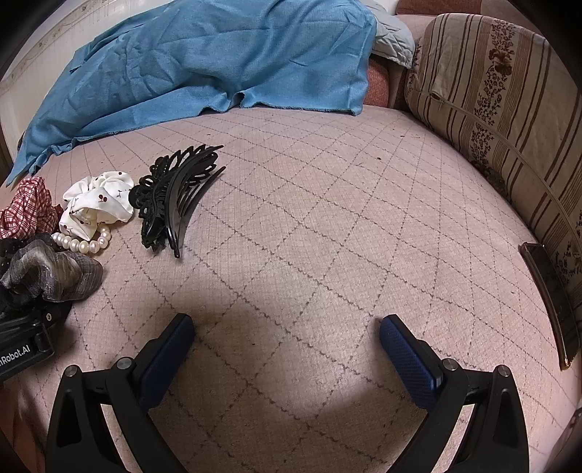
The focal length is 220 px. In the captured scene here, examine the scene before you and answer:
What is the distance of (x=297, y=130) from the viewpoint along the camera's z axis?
0.850 feet

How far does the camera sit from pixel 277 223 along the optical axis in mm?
154

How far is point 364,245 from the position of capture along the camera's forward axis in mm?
143

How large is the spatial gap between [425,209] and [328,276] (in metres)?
0.122

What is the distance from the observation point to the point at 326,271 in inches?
5.12

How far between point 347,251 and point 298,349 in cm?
7.0

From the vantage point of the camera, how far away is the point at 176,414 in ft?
0.247

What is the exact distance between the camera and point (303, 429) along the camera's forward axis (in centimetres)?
7.6

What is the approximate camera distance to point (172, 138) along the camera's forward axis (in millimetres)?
247

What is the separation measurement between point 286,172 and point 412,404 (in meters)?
0.197

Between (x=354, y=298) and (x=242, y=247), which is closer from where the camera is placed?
(x=354, y=298)

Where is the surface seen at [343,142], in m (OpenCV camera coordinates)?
(0.067, -0.131, 0.241)

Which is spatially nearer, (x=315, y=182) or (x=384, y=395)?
(x=384, y=395)

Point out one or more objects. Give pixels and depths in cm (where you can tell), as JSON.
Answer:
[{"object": "clip", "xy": [175, 197], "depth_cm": 12.7}, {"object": "white cherry scrunchie", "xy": [98, 204], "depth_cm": 11.6}, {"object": "striped cushion", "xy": [502, 120]}, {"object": "pearl bracelet", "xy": [86, 244]}]

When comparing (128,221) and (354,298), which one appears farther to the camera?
(128,221)

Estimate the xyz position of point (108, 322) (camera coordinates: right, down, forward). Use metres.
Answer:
(-0.110, 0.044, 0.099)

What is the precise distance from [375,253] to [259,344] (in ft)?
0.302

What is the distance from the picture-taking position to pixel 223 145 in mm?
228
